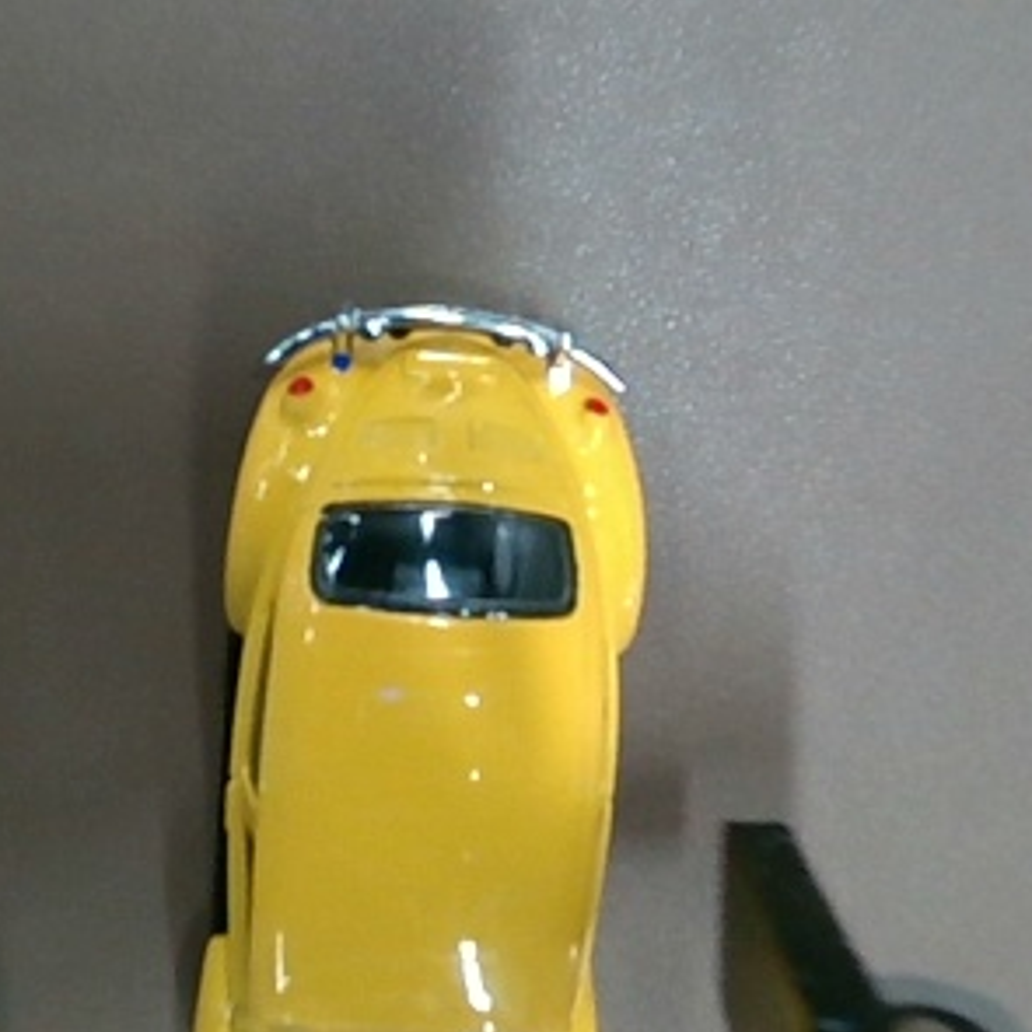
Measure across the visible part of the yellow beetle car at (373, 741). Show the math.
Actual size ≈ 3.7 cm
Edges: (232, 732), (612, 758)
Size in the image = √((612 - 232)² + (758 - 732)²) = 381 px
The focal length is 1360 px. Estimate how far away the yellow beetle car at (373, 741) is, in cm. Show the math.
Distance = focal length · actual size / size in the image = 1360 · 3.7 / 381 = 13.2 cm
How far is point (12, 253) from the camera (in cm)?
15.5
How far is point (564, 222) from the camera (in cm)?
15.7
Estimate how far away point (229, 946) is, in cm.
13.6
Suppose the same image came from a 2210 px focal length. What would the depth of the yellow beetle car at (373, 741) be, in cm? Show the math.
Distance = focal length · actual size / size in the image = 2210 · 3.7 / 381 = 21.5 cm
